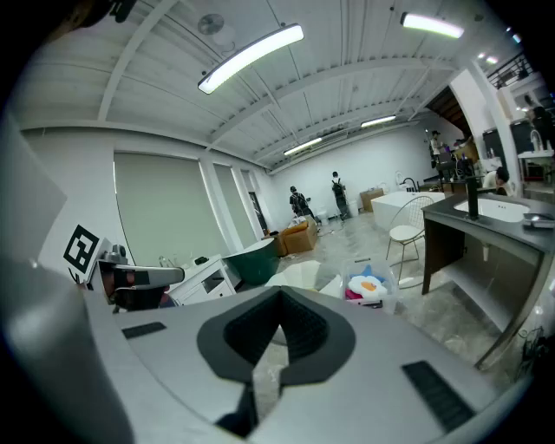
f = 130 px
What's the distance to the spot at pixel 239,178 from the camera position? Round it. Close to 319 centimeters.
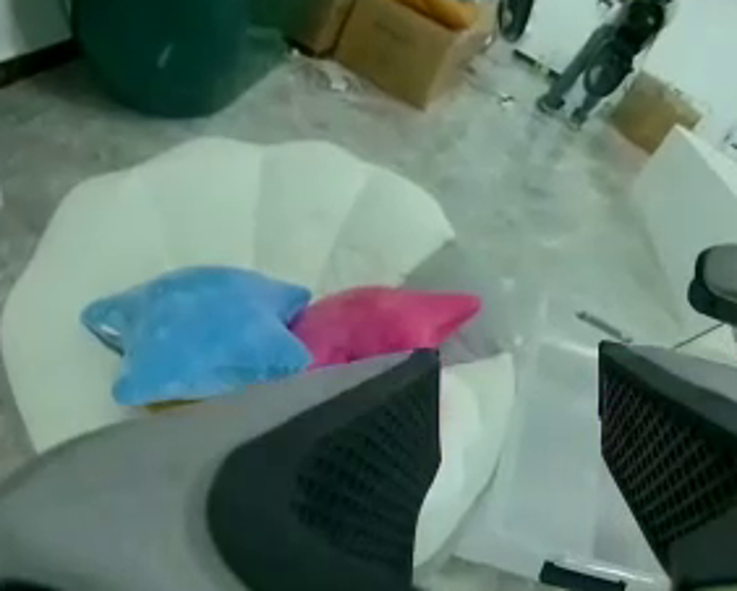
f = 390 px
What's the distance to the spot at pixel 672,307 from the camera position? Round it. Close to 152 centimeters.
